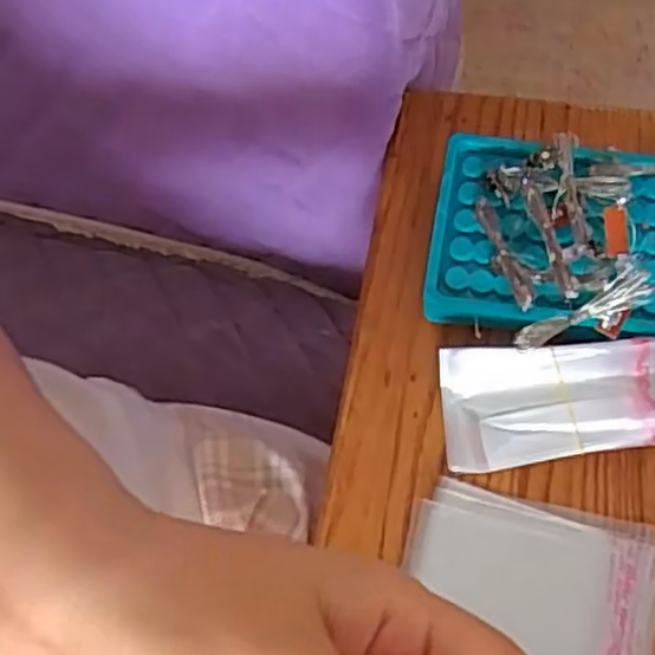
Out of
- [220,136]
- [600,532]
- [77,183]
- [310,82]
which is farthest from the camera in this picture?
[77,183]

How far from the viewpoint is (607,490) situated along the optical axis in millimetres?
354

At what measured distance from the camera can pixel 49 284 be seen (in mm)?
549

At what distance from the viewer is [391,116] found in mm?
431

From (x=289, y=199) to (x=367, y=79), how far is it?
101mm

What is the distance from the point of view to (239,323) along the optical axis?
20.66 inches

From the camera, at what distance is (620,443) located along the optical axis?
1.144 ft

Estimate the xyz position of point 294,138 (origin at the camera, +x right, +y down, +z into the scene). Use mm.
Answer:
(-16, -100, 430)

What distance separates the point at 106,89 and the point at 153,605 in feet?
1.015

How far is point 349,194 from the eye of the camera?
1.526 feet

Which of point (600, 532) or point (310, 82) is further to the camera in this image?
point (310, 82)

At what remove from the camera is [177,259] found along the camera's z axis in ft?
1.829

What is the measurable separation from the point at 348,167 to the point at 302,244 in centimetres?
8.3

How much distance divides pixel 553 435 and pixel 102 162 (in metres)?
0.293

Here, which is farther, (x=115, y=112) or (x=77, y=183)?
(x=77, y=183)

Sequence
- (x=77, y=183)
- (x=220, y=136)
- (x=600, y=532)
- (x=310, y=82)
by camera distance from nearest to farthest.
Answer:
(x=600, y=532) → (x=310, y=82) → (x=220, y=136) → (x=77, y=183)

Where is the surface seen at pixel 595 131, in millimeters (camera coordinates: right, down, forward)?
(150, -109, 432)

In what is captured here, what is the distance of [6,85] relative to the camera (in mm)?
450

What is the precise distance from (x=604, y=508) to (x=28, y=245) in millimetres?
403

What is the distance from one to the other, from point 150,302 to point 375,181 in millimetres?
168

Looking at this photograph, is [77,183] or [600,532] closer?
[600,532]

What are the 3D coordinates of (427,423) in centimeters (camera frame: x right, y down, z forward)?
(4.7, 4.3, 37.9)

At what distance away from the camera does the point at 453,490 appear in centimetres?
36.3
